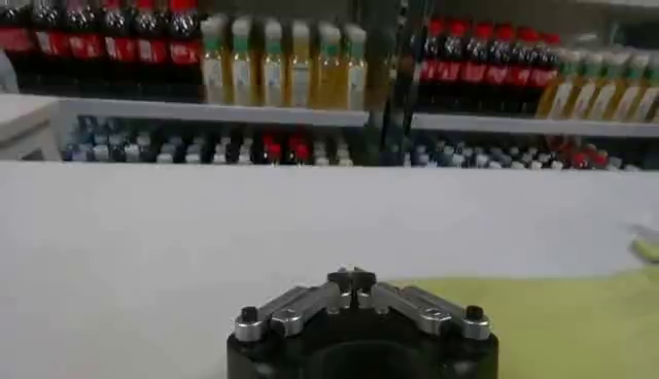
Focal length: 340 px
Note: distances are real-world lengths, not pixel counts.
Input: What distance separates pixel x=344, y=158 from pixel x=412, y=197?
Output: I get 648 mm.
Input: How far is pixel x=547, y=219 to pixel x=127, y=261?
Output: They're about 404 mm apart.
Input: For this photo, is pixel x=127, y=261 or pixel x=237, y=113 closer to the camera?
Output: Pixel x=127, y=261 is the nearer one.
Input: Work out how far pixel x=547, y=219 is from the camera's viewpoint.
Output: The depth is 366 mm.
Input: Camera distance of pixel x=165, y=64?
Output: Its depth is about 813 mm.
